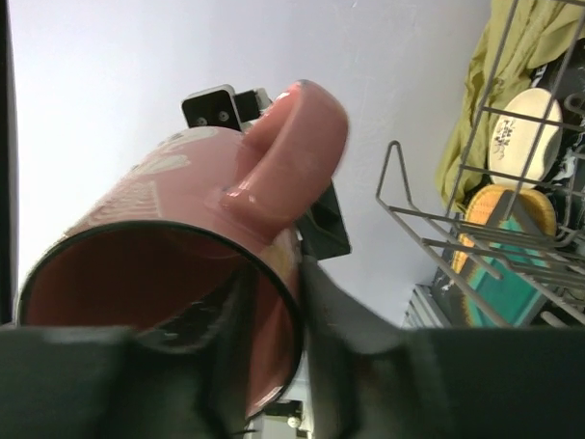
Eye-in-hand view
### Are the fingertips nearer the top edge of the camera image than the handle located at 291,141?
No

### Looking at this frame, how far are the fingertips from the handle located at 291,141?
About 5.6 cm

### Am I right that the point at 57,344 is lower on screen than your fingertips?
Yes

